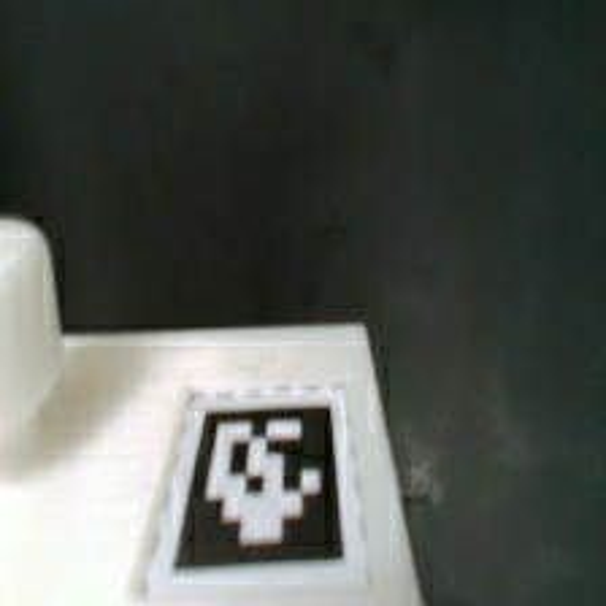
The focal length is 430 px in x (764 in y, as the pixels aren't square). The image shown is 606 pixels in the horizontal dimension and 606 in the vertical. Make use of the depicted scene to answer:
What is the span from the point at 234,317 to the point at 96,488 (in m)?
0.062

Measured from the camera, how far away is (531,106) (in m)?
0.120

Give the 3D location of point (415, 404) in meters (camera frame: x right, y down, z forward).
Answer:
(0.035, 0.019, 0.139)

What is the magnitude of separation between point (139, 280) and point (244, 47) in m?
0.052

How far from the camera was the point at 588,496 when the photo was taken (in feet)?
0.470

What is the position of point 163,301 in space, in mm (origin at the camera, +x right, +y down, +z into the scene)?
(-45, 1, 134)

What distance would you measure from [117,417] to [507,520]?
0.410 ft

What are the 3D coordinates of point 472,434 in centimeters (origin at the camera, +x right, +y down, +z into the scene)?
(5.4, 2.5, 14.0)

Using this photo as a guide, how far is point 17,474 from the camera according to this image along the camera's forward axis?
78 millimetres

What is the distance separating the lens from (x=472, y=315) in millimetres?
132

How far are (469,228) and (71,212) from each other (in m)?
0.119

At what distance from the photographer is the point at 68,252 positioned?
0.132 meters

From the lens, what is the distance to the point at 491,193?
125 millimetres

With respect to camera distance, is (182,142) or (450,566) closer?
(182,142)

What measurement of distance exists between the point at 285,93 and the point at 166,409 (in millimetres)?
60

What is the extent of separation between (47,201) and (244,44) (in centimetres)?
6.6

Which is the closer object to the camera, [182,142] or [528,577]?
[182,142]

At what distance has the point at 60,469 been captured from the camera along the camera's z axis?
0.259ft

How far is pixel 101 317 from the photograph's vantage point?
136 millimetres

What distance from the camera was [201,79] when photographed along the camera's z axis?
121mm
